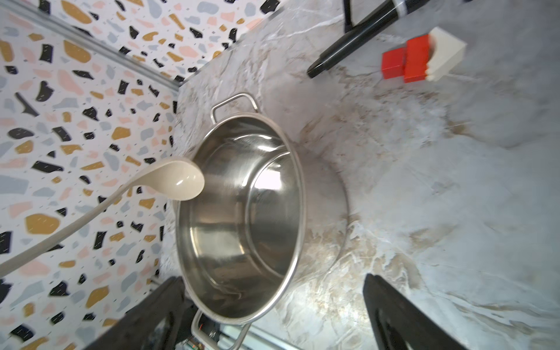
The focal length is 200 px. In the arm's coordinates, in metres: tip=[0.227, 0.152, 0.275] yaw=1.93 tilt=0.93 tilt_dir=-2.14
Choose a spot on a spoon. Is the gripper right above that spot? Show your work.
Spoon: pixel (183, 181)
Going straight down, the gripper lands at: (387, 245)
Offset right in the picture ≈ -0.208 m
Offset up in the picture ≈ 0.080 m
Picture right, in the arm's axes = (cos(yaw), sin(yaw)) = (cos(1.93), sin(1.93)) = (-0.352, 0.936)
Picture up, in the arm's axes = (-sin(yaw), cos(yaw)) = (-0.936, -0.352)
Move = offset right × picture right + offset up × picture up = -0.208 × (-0.352, 0.936) + 0.080 × (-0.936, -0.352) = (-0.002, -0.223) m
Target = tip + move = (0.227, 0.152) + (-0.002, -0.223) = (0.225, -0.071) m
Distance to move = √((-0.002)² + (-0.223)²) = 0.223 m
Lined up (within 0.02 m)? 0.223 ≥ 0.02, so no
